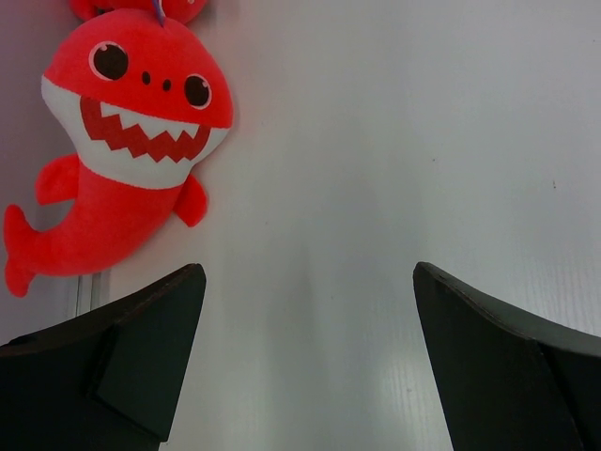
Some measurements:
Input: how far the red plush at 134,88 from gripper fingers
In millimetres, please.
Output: About 170 millimetres.
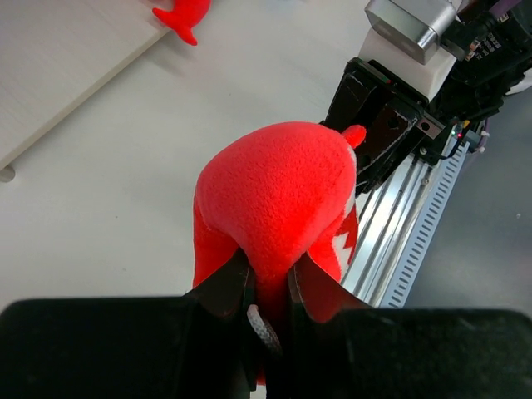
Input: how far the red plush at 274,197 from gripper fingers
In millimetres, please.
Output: About 45 millimetres.
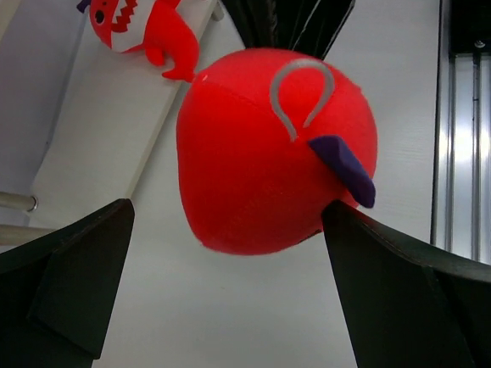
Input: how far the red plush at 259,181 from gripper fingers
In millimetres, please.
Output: About 25 millimetres.
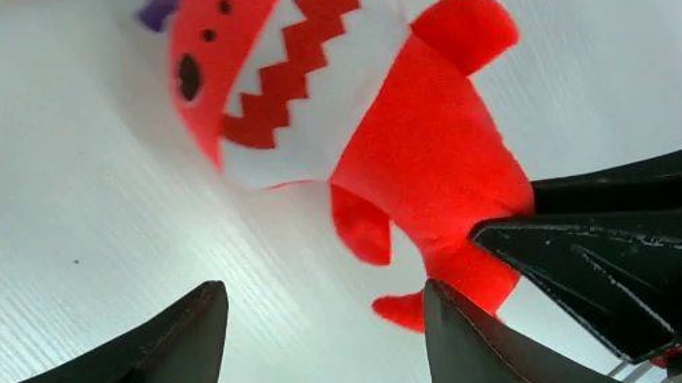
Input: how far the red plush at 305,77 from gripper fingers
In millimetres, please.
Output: About 92 millimetres.
